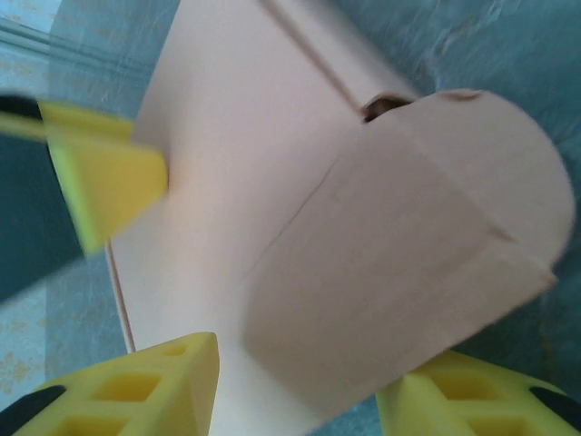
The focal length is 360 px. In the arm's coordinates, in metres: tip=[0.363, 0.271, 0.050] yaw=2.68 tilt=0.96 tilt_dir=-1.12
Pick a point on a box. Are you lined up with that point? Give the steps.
Box: pixel (273, 182)
Going straight down, the gripper lands at: (295, 348)
Error right in the picture ≈ 0.000 m
Error up in the picture ≈ 0.042 m
Picture right, in the arm's axes = (cos(yaw), sin(yaw)) = (cos(2.68), sin(2.68)) = (-0.895, 0.445)
Picture up, in the arm's axes = (-sin(yaw), cos(yaw)) = (-0.445, -0.895)
Move = error right * picture right + error up * picture up = 0.000 * (-0.895, 0.445) + 0.042 * (-0.445, -0.895) = (-0.019, -0.038) m
Goal = tip + move = (0.363, 0.271) + (-0.019, -0.038) = (0.344, 0.233) m
Distance to move = sqrt((-0.019)^2 + (-0.038)^2) = 0.042 m
Lined up (within 0.02 m)? 0.042 >= 0.02, so no
